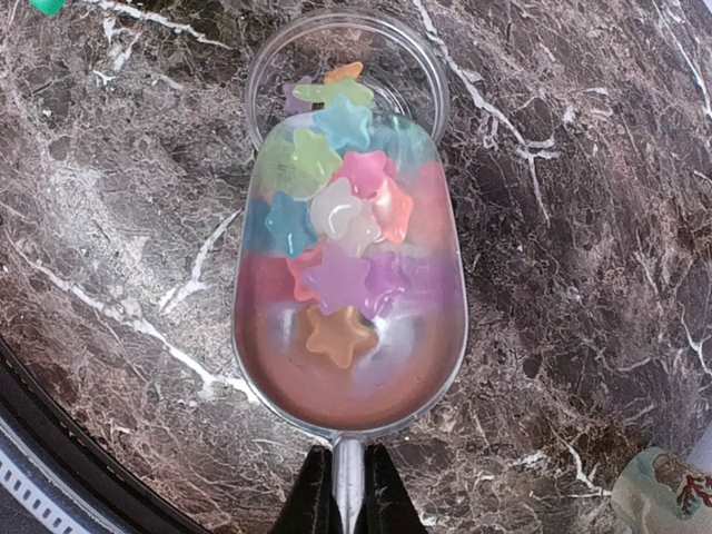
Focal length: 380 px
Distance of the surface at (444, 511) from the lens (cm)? 23.1 cm
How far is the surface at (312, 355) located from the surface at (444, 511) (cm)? 22.5 cm
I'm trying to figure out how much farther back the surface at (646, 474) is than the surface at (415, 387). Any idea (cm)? 13.7 cm
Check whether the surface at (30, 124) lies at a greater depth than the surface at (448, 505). no
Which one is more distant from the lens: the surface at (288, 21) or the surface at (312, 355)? the surface at (288, 21)
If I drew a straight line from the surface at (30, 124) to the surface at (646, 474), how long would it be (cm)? 54.3 cm
